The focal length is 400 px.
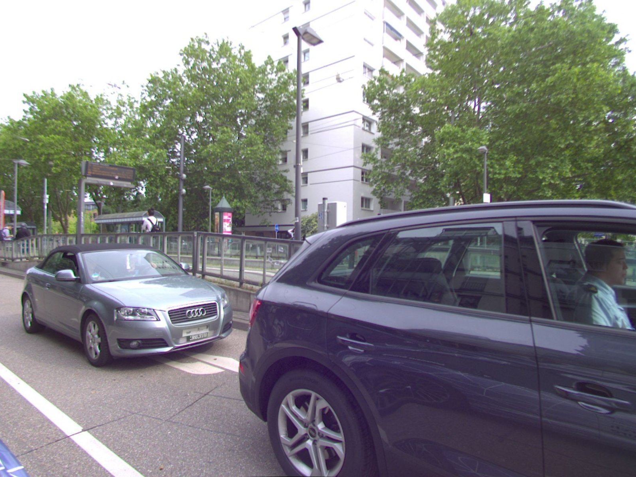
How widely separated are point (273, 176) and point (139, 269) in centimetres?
3775

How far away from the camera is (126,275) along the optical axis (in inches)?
240

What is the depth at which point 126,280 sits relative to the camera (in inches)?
242

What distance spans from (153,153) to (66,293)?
34726mm

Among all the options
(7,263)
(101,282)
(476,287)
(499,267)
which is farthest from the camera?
(7,263)

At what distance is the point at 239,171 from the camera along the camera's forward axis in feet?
119

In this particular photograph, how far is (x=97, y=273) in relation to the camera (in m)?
5.97

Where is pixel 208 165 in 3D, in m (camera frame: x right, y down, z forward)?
(-10.65, -6.81, 37.84)

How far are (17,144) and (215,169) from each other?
85.3ft

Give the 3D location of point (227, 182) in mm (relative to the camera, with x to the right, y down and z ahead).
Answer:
(-8350, -5022, 36273)

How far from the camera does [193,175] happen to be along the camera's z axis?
40.0 meters

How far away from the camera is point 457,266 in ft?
6.61

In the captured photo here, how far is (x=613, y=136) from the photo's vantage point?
2777cm

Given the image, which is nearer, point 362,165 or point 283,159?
point 362,165

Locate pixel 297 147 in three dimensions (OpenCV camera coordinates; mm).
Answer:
(-366, -1515, 6779)

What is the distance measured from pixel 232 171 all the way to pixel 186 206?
853 centimetres

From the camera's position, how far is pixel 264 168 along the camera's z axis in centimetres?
3927

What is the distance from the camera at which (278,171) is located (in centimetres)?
4695

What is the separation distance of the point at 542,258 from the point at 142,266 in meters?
5.91

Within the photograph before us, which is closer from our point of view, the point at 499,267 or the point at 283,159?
the point at 499,267

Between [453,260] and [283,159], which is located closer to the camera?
[453,260]

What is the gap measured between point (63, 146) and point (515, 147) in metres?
41.1

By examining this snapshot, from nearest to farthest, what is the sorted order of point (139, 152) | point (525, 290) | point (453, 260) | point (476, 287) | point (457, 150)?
1. point (453, 260)
2. point (525, 290)
3. point (476, 287)
4. point (457, 150)
5. point (139, 152)
